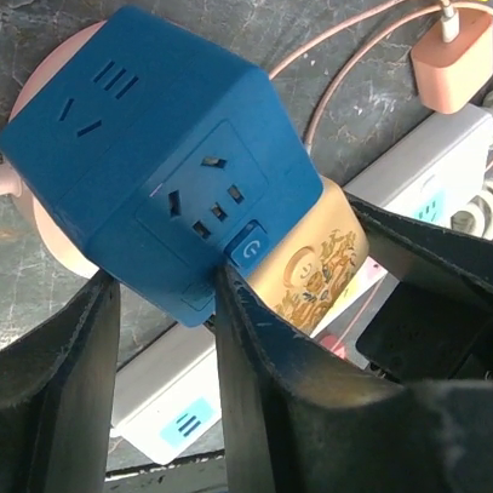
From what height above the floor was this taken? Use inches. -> About 6.7 inches.
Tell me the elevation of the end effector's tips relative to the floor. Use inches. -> About 3.1 inches.
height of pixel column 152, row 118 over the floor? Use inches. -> About 2.9 inches.
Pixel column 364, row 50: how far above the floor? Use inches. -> About 0.0 inches.
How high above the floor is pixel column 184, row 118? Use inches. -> About 3.2 inches.
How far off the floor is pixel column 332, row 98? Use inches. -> About 0.0 inches.
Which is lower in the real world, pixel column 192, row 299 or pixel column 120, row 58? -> Pixel column 120, row 58.
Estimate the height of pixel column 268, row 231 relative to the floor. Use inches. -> About 3.5 inches.
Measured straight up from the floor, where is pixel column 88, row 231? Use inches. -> About 3.3 inches.
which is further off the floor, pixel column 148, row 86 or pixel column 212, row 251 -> Pixel column 212, row 251.
